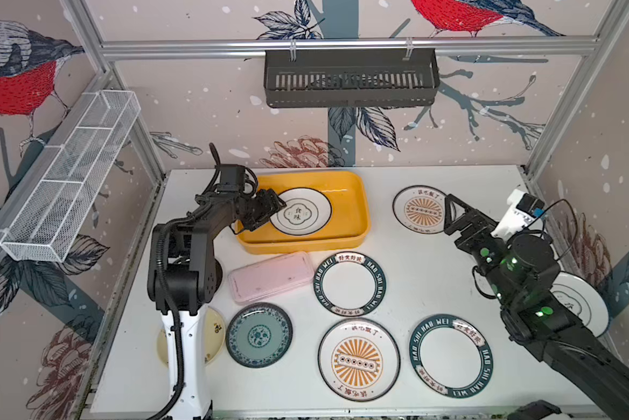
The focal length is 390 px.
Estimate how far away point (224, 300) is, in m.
0.95
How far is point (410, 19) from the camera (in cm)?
92.4
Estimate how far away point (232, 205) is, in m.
0.81
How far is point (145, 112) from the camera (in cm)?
110.5
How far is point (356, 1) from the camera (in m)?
0.90
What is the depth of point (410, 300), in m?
0.94
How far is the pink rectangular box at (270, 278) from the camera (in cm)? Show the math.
Endpoints: (230, 293), (311, 263)
Actual span ~ 20.7 cm
Span in pixels = sqrt((311 - 230)**2 + (293 - 263)**2) = 86 px
Depth = focal length * actual span / span in pixels = 390 * 20.7 / 86 = 93.9 cm
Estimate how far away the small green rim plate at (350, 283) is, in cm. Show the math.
Endpoints: (313, 283), (386, 283)
Actual span ~ 18.1 cm
Span in pixels = 386 - 313 = 73 px
Depth = focal length * actual span / span in pixels = 390 * 18.1 / 73 = 96.7 cm
